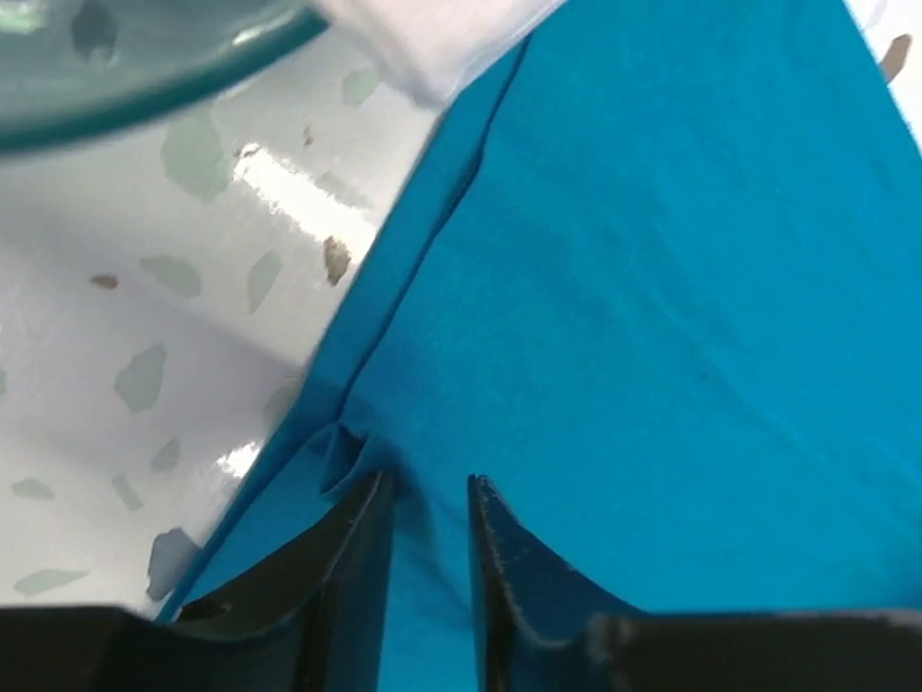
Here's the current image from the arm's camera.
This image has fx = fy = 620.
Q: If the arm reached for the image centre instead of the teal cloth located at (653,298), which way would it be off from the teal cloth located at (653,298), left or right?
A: Left.
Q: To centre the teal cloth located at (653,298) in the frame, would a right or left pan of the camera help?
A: Right.
